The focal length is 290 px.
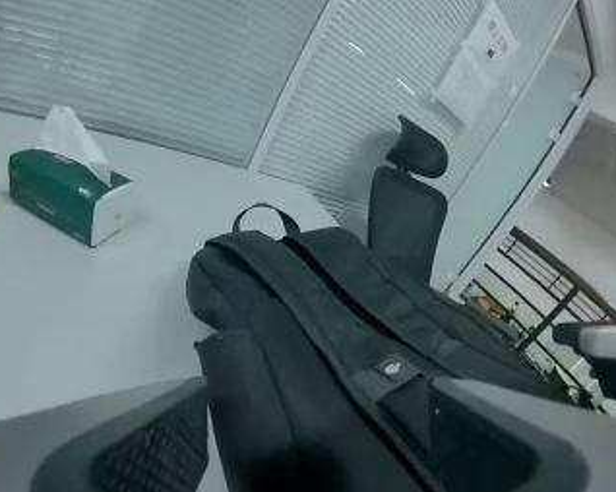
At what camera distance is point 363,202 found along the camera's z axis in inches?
45.60

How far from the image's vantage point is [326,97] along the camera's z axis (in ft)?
2.690

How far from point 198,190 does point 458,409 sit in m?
0.615

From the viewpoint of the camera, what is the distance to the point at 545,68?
3.885 ft

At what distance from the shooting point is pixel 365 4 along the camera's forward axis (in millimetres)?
673

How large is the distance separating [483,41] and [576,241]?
4.516 meters

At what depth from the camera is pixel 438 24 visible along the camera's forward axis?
787mm

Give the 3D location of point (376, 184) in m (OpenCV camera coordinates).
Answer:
(0.198, -0.177, 0.820)

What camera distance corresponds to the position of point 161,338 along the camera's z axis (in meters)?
0.283

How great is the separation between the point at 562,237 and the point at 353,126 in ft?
15.651

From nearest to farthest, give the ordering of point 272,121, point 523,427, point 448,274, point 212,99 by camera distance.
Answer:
1. point 523,427
2. point 212,99
3. point 272,121
4. point 448,274

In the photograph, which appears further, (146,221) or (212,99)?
(212,99)

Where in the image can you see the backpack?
(338, 388)

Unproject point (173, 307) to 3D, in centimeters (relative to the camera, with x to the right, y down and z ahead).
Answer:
(-15.8, 7.2, 32.5)

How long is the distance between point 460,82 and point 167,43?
1.017 meters

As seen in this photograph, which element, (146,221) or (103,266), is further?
(146,221)

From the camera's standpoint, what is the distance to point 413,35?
789 millimetres

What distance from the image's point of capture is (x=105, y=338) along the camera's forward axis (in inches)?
9.72
